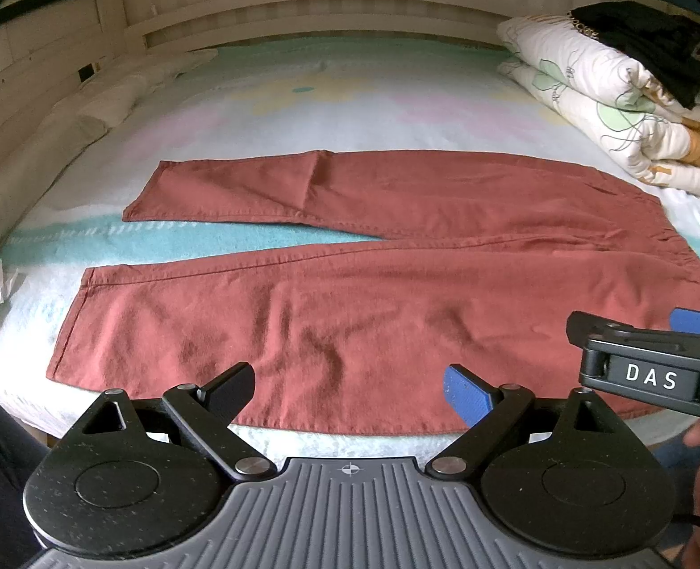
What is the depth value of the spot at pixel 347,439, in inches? About 8.8 inches.
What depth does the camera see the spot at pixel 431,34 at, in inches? Approximately 40.0 inches.
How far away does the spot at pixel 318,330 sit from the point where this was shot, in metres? 0.280 metres from the camera.
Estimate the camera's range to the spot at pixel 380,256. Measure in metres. Approximately 0.330 metres.
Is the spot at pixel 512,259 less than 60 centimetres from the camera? yes
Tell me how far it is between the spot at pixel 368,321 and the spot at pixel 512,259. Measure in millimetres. ~167 millimetres
